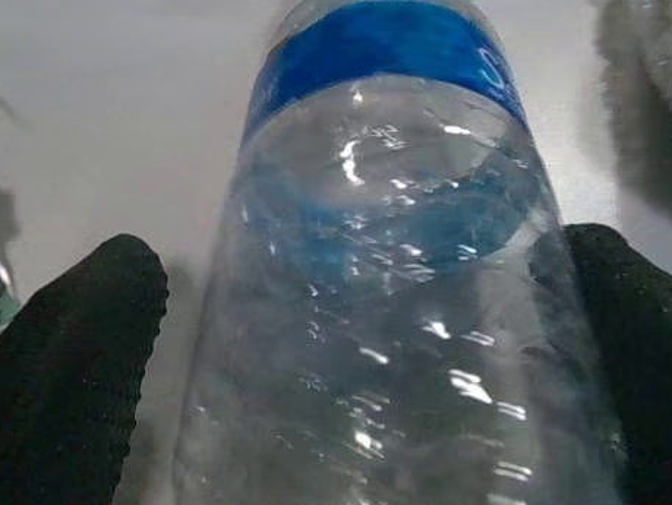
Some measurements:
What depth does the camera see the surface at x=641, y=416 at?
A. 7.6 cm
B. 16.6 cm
A
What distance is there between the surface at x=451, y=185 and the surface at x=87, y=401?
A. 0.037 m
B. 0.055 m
B
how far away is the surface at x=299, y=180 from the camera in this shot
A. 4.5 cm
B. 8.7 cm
B
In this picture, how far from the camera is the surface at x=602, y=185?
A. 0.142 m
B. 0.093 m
A
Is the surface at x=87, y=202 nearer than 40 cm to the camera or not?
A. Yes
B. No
A
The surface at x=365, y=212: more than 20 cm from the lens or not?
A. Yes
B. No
B
